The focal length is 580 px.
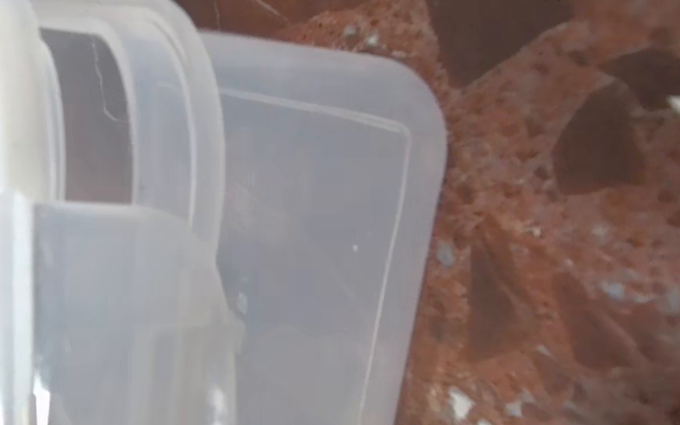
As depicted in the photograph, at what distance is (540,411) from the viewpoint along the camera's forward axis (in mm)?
121

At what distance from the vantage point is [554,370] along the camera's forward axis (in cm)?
11.9

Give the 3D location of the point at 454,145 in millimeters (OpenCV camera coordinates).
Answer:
(22, -13, 130)

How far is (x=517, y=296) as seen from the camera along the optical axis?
0.12m

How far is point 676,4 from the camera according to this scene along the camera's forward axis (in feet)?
0.33

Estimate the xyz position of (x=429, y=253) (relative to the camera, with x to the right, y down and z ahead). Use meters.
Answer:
(0.018, 0.008, 0.137)

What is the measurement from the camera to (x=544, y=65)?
116mm

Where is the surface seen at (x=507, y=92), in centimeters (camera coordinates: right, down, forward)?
(3.0, -2.1, 12.1)

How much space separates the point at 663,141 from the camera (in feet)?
0.34

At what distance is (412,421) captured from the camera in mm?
144

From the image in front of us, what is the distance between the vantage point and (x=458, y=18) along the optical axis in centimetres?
12.8

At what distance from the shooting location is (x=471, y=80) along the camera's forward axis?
12.7 cm

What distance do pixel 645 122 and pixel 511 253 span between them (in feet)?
0.10
